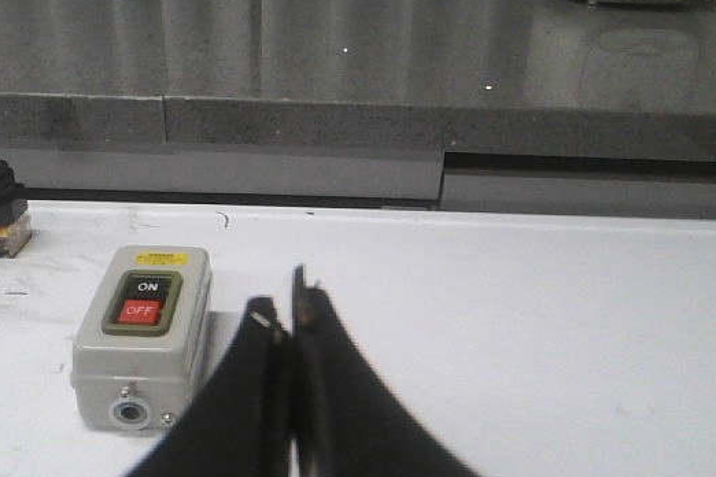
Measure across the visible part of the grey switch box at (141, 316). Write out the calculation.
Actual size ≈ 10.4 cm
Endpoints: (133, 431), (146, 247)
Apparent size = √((146 - 133)² + (431 - 247)²) = 184 px
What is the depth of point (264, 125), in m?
0.52
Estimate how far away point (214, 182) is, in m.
0.56
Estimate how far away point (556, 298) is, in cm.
44.6
